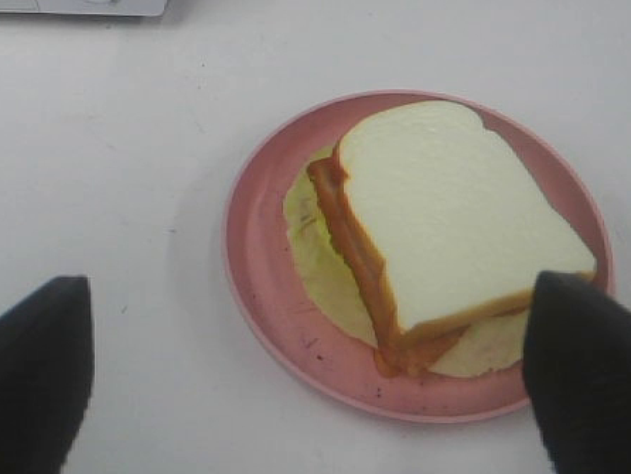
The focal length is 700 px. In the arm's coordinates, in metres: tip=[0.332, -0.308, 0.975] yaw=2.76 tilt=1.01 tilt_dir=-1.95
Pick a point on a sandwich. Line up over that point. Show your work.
Sandwich: at (444, 232)
Spot straight below the gripper: below the image
Error right in the image ≈ 0.072 m
Error up in the image ≈ 0.131 m
Image right, in the arm's axes = (cos(yaw), sin(yaw)) = (cos(2.76), sin(2.76)) = (-0.928, 0.372)
Image up, in the arm's axes = (-sin(yaw), cos(yaw)) = (-0.372, -0.928)
Move = error right × image right + error up × image up = 0.072 × (-0.928, 0.372) + 0.131 × (-0.372, -0.928) = (-0.116, -0.095) m
New position = tip + move = (0.332, -0.308) + (-0.116, -0.095) = (0.216, -0.403) m
Distance to move = √((-0.116)² + (-0.095)²) = 0.150 m
Lined up before the move (within 0.02 m)? 0.150 ≥ 0.02, so no
